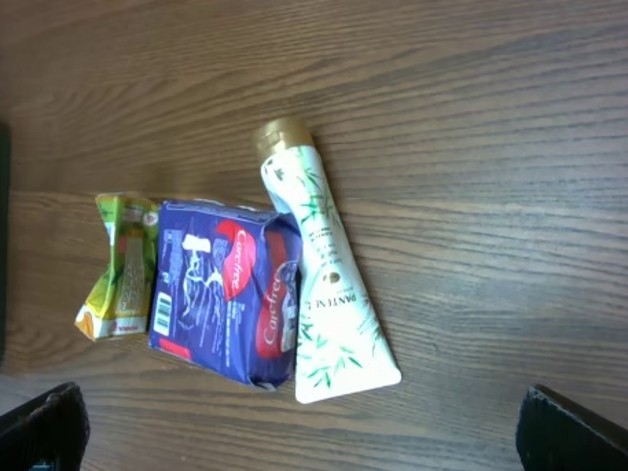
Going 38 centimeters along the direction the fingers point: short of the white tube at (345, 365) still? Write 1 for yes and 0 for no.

0

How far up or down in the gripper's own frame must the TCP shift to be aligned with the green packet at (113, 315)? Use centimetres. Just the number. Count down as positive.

15.1

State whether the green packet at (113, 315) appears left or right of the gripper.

left

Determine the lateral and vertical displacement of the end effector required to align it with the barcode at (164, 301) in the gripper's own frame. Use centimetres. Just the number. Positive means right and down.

(-11.1, 11.9)

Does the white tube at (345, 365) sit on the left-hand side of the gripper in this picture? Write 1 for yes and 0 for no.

0

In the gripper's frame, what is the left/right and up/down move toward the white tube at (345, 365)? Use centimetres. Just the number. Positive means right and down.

(3.1, 13.7)

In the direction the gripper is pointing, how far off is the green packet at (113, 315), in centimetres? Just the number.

26.3

